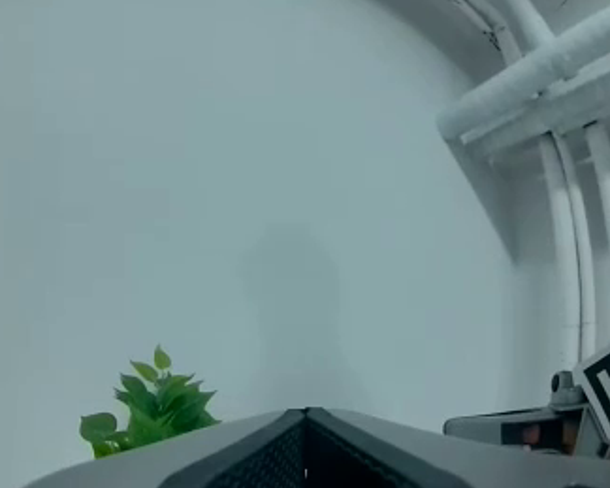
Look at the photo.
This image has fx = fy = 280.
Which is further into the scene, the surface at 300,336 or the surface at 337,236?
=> The surface at 337,236
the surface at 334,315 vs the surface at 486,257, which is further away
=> The surface at 486,257
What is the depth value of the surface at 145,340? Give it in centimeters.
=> About 49.7 cm
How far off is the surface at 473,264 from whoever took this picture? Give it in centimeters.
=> About 99.6 cm
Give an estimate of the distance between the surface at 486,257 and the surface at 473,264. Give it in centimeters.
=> About 11.7 cm
